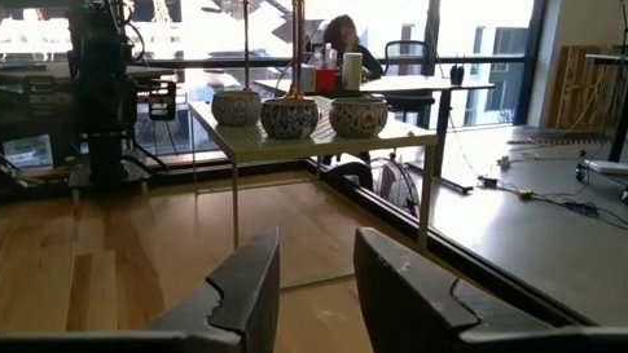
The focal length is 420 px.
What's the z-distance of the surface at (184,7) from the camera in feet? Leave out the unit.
11.9
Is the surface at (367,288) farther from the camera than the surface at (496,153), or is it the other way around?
surface at (496,153)
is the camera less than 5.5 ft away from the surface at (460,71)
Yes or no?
No.
